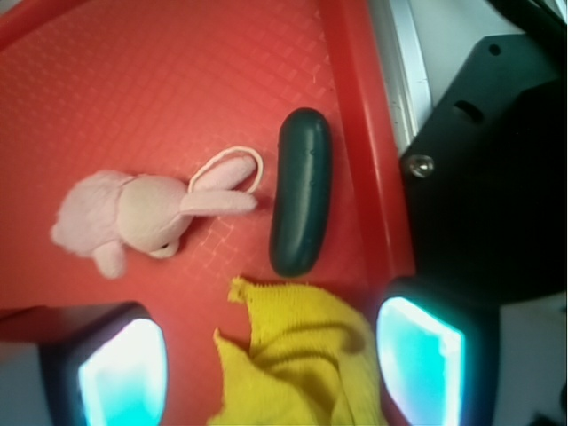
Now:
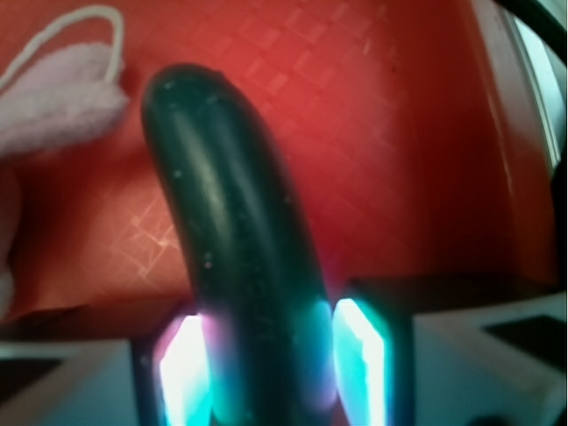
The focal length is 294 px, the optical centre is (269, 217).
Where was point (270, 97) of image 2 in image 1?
[269, 111]
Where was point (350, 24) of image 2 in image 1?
[309, 68]
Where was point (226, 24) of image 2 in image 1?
[247, 75]
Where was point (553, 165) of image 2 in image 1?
[412, 136]
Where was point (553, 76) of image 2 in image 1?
[423, 84]
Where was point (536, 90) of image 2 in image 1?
[407, 95]
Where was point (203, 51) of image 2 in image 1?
[237, 90]
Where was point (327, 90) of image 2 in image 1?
[297, 106]
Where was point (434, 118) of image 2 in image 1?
[347, 117]
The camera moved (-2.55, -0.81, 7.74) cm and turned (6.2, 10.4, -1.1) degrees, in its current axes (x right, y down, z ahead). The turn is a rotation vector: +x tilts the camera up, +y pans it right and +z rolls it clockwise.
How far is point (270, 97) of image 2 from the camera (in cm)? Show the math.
Match in image 1: (269, 111)
Lens distortion: small
Without the rotation = (269, 111) rotated by (-6.2, -10.4, 1.1) degrees = (218, 144)
Parallax in x = 218 − 270 = -52 px
Pixels from centre = 218 − 269 = -51 px
Depth = (focal length × move right − pixels from centre × move ahead) / parallax = (294 × (-2.55) − (-51) × 7.74) / (-52) = (-749.7 − (-394.74)) / (-52) = -354.96 / (-52) = 6.8 cm
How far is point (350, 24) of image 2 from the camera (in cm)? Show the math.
Match in image 1: (309, 68)
Lens distortion: too large to triangulate
Depth ≈ 7.0 cm
